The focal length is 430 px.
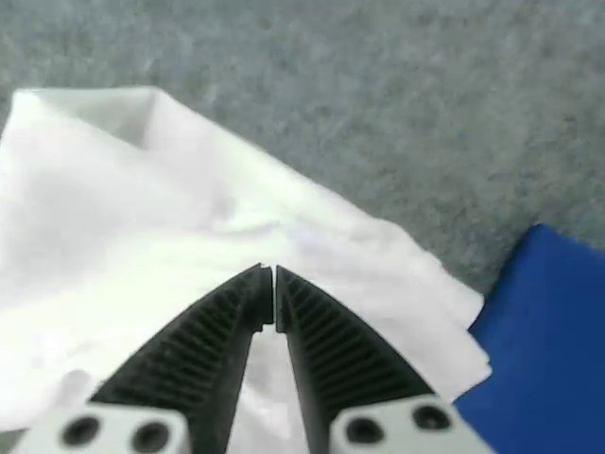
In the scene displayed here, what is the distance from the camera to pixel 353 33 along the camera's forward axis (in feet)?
0.470

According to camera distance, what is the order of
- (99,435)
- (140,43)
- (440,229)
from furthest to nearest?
(440,229), (140,43), (99,435)

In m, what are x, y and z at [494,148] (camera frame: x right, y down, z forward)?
(0.071, -0.027, 0.156)

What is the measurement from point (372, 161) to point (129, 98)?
0.285ft

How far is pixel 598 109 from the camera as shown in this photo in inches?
6.04

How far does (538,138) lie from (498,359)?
83mm

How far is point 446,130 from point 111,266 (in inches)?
5.03

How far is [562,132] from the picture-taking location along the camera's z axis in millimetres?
155

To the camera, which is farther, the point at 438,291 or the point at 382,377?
the point at 438,291

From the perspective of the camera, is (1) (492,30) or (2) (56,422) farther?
(1) (492,30)

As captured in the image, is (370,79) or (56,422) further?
(370,79)

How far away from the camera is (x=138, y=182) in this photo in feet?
0.486

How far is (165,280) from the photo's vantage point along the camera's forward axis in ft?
0.490

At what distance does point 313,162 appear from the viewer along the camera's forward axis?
0.509 ft

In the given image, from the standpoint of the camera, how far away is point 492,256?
0.169 meters

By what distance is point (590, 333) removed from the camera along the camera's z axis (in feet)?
0.532

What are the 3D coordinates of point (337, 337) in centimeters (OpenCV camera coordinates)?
(0.9, 2.7, 10.2)

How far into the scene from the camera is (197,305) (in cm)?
11.1

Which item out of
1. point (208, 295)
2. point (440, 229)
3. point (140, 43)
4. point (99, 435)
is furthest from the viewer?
point (440, 229)

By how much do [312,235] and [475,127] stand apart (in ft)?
0.230

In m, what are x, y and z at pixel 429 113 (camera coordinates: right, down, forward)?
(0.047, -0.038, 0.152)

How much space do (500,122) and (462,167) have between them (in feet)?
0.065

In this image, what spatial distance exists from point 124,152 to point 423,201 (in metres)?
0.109
